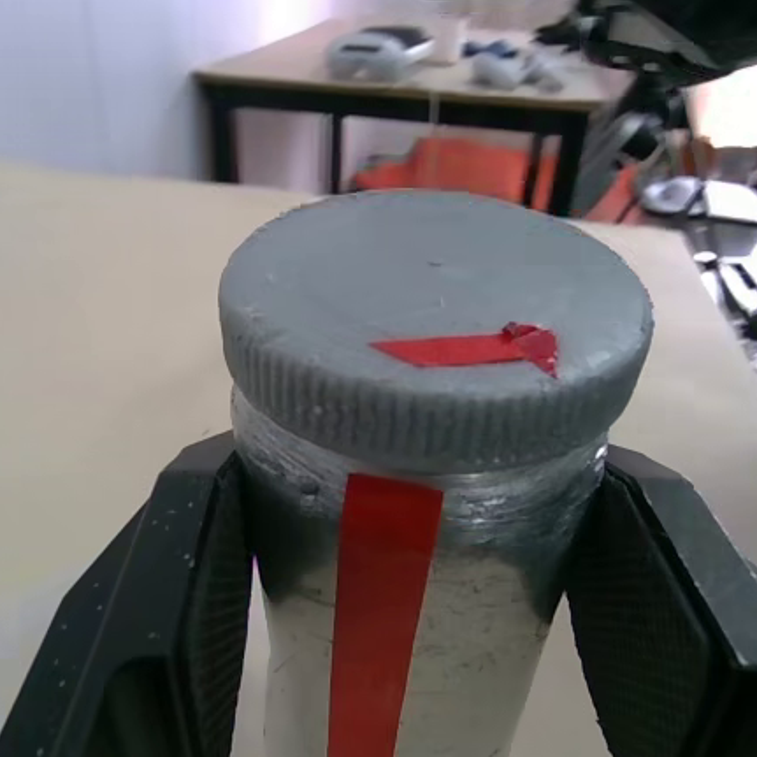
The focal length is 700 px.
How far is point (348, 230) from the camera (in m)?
0.084
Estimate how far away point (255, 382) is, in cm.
6.7
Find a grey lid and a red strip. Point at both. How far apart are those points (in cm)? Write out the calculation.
Grey lid: pixel (350, 273), depth ≈ 7.5 cm
Red strip: pixel (522, 343), depth ≈ 6.5 cm
Gap across the image ≈ 1.8 cm
Depth gap = 7.5 - 6.5 = 1.0 cm
Distance = sqrt(gap across the image^2 + depth gap^2) = sqrt(1.8^2 + 1.0^2) = 2.1 cm
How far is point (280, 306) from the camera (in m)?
0.068
